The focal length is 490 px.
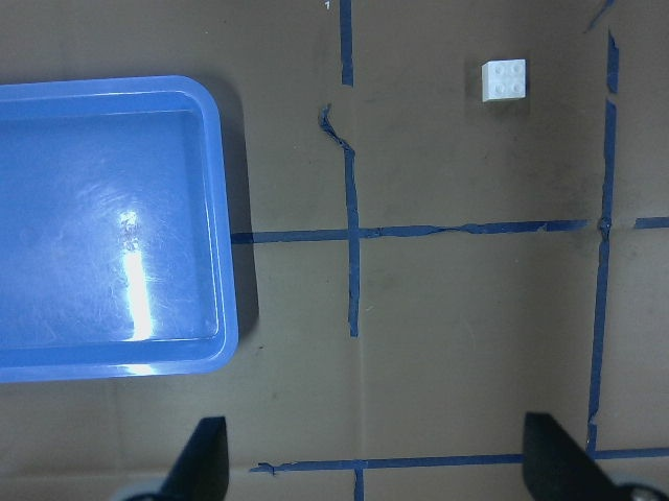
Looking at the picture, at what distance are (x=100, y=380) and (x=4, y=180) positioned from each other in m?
0.212

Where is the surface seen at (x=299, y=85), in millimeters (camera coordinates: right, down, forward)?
(-33, -148, 435)

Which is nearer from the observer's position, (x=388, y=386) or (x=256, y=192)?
(x=256, y=192)

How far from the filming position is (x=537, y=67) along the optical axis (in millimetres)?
432

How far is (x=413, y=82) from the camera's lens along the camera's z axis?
1.424 ft

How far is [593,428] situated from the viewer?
49.2 cm

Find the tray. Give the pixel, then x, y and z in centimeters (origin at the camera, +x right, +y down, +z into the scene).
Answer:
[106, 230], at (-21.8, -1.9, 45.9)

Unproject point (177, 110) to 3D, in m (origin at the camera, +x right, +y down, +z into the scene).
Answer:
(-0.143, -0.126, 0.437)

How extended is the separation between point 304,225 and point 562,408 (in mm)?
317

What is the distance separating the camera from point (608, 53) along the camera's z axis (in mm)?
430

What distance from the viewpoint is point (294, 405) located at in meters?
0.488

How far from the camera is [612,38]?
1.403 ft

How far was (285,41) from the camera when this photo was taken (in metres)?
0.428

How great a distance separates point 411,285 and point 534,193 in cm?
14.2

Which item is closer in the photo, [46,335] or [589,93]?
[589,93]

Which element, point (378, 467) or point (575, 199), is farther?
point (378, 467)

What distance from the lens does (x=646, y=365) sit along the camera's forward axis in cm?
48.1

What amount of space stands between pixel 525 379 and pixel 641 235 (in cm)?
17.6
